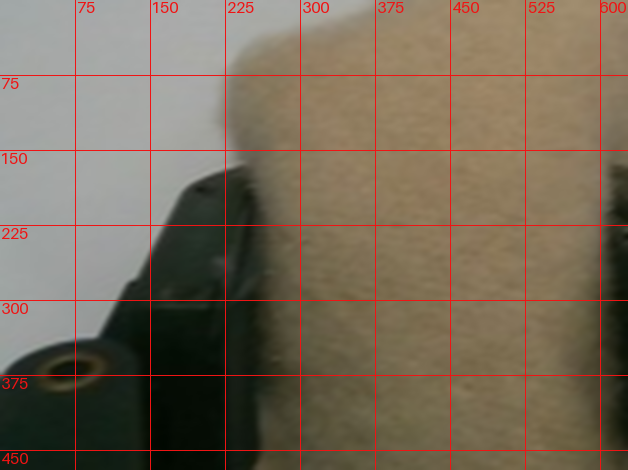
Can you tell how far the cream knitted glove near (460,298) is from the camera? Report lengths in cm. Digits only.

8.2

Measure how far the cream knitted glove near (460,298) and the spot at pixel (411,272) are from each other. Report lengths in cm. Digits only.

0.5

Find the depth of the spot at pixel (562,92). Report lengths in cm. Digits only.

9.2

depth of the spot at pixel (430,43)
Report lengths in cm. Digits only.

9.4

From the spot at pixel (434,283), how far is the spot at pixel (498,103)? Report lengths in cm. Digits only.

2.2

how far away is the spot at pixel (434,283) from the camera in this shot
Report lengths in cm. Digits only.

8.2

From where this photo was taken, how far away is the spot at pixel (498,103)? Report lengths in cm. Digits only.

8.9

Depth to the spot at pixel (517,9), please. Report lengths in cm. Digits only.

9.6

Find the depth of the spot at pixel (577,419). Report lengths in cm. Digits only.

8.1

